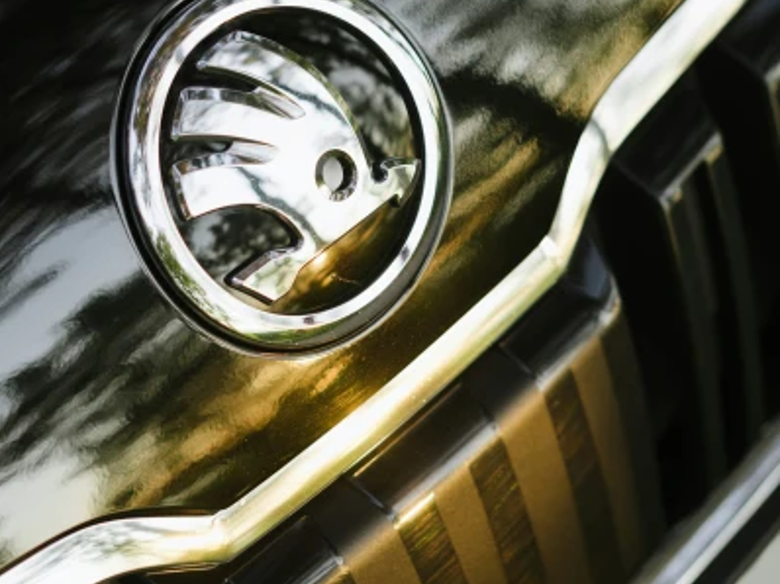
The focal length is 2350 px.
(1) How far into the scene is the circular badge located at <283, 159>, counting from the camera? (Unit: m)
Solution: 0.543 metres.
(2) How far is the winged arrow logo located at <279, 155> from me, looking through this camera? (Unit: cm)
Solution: 54.3 centimetres.
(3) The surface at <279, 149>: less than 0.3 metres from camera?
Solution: No.
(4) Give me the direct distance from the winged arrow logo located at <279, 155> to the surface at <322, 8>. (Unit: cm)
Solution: 4.1 centimetres.
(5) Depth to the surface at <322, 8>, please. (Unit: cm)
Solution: 56.1 centimetres.
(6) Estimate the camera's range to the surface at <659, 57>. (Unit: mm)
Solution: 603 millimetres.
